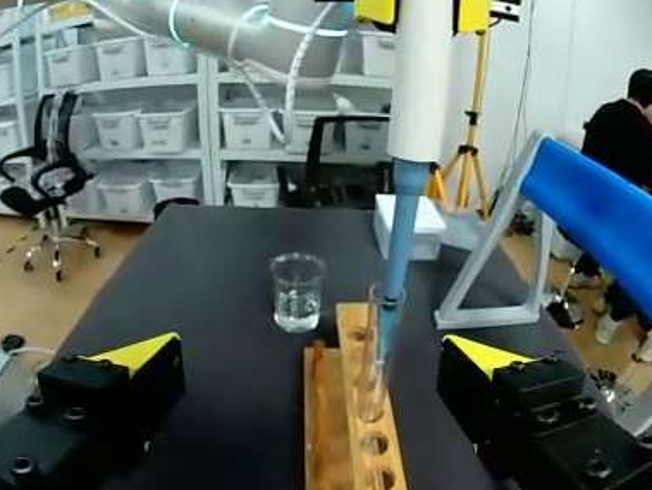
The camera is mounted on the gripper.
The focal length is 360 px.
Query: What's the camera depth reading for point (229,226), in cm? Return JSON.
Result: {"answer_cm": 68.7}
Query: Point (566,348) and point (301,129): which of them is farther from the lens? Return JSON.
Result: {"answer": "point (301,129)"}
Query: Not the pixel distance, the real one: how far is the white tip box near (429,246) from point (301,129), in cm? Return JSON.
Result: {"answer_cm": 132.9}
Query: What distance is the white tip box near (429,246) from the camera at, in cm? Return JSON.
Result: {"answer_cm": 60.0}
Query: distance camera point (379,181)
In cm, please. Return JSON.
Result: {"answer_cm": 170.9}
Query: From this vantage point, how far off is point (418,251), in cm? Return JSON.
Result: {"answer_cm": 60.4}
Query: camera to point (541,260) distance pls
In cm, please. Return JSON.
Result: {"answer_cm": 42.1}
Query: How far back from the lens is point (16,196), in cm? Return JSON.
Result: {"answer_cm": 137.8}
